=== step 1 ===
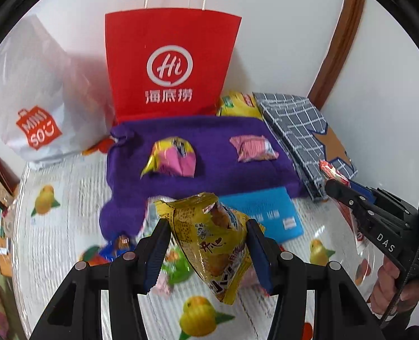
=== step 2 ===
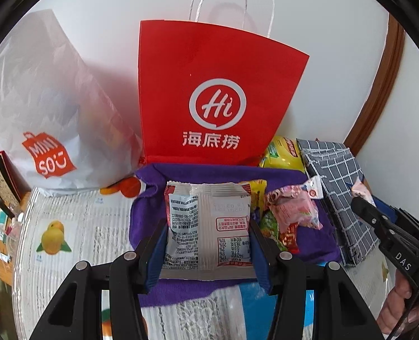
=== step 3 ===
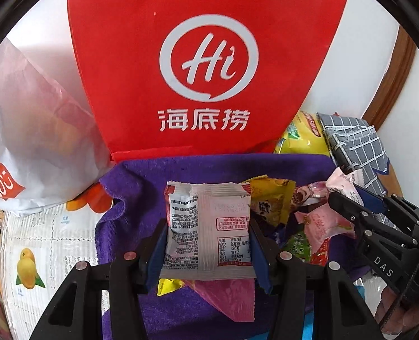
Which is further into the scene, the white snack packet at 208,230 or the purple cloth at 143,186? the purple cloth
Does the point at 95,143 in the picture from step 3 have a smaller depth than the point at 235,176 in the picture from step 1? yes
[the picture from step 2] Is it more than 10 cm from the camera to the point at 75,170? yes
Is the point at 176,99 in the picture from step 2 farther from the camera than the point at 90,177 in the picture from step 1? no
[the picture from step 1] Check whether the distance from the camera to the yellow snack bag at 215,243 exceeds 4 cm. yes
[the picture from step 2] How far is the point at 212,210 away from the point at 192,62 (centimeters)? ~17.8 cm
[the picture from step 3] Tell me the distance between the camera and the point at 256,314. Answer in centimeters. ~12.7 cm
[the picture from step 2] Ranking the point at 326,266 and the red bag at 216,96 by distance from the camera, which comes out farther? the red bag at 216,96
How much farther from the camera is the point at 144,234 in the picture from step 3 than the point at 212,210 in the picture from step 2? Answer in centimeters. 6.3 cm
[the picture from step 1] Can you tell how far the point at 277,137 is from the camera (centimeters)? ~41.0 cm
